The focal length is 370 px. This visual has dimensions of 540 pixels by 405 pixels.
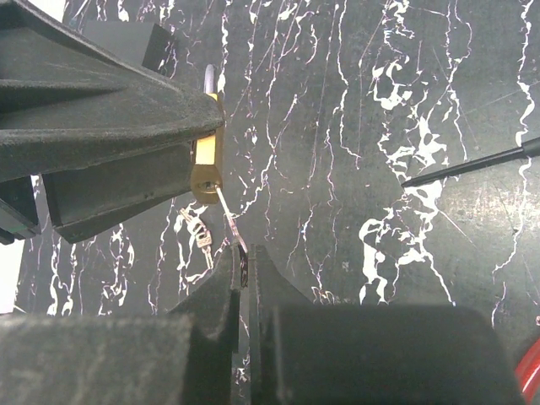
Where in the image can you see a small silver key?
[229, 221]

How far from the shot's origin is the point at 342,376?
0.101ft

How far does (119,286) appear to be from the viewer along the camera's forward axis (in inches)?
17.84

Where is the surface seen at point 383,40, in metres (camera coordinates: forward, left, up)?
(0.319, -0.097, 0.140)

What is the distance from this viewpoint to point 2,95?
108 mm

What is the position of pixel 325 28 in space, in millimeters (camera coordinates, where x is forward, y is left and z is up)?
(350, -52, 165)

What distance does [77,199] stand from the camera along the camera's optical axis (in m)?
0.15

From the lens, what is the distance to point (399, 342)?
1.29 inches

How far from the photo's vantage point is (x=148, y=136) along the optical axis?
11.9 centimetres

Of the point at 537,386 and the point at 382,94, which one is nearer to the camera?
the point at 537,386

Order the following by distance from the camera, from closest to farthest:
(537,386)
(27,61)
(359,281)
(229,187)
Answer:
(27,61)
(537,386)
(359,281)
(229,187)

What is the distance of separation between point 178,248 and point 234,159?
120 mm

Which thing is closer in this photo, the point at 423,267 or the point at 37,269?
the point at 423,267

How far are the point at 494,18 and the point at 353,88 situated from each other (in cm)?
11.1

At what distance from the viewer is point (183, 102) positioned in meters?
0.13

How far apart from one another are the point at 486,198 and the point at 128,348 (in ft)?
0.94

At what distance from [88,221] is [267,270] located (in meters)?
0.09

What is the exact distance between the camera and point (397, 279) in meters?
0.29

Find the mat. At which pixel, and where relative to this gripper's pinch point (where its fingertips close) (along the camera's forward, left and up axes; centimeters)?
(484, 224), offset (11.6, -16.7, 0.4)
